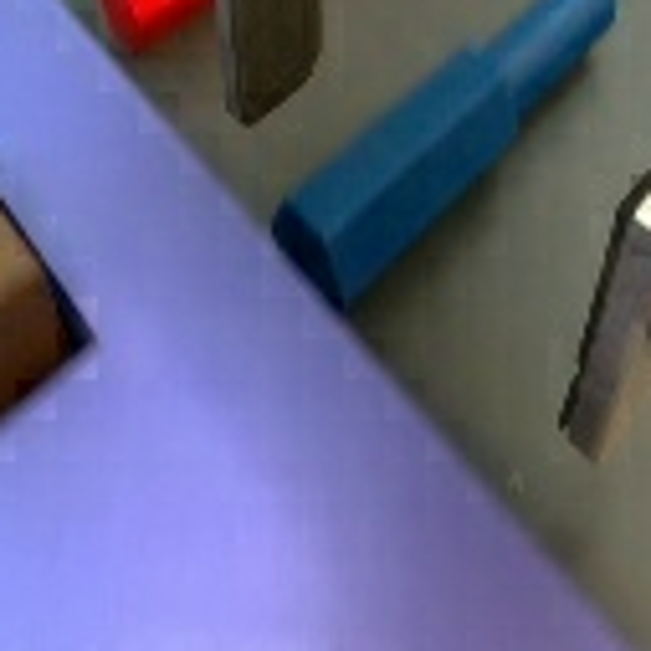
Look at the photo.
viewer distance to the point at (166, 638):
3.2 in
the point at (633, 356) camera range:
4.6 in
closer one (the point at (428, 105), the board at pixel (187, 648)):
the board at pixel (187, 648)
